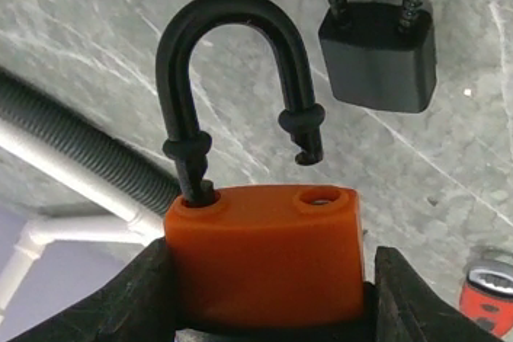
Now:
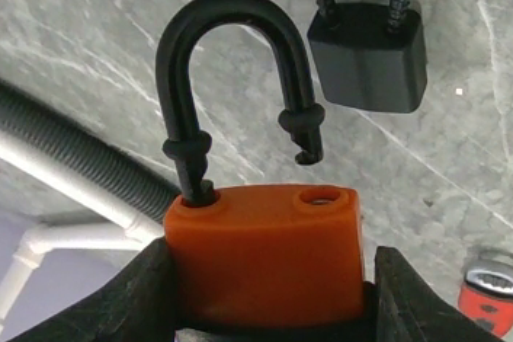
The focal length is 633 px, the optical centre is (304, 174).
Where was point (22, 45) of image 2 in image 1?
[30, 37]
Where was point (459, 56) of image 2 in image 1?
[469, 57]
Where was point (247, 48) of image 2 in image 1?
[256, 45]
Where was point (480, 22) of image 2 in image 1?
[491, 24]
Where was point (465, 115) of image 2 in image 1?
[473, 116]
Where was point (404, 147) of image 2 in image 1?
[411, 146]
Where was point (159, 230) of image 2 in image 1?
[161, 227]
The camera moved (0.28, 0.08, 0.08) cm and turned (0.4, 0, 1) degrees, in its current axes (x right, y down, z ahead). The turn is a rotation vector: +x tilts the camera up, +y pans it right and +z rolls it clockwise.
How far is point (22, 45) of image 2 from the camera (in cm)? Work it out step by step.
Same point in image 1: (30, 37)
Lens distortion: small
Without the rotation = (30, 37) rotated by (-0.4, 0, -1) degrees = (28, 46)
Parallax in x = 28 − 22 = 6 px, too small to triangulate
Depth by eye ≈ 32.4 cm
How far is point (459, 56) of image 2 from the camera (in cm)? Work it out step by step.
Same point in image 1: (469, 57)
Lens distortion: small
Without the rotation = (469, 57) rotated by (-0.4, 0, -1) degrees = (467, 59)
Parallax in x = 467 − 459 = 8 px, too small to triangulate
Depth by eye ≈ 20.3 cm
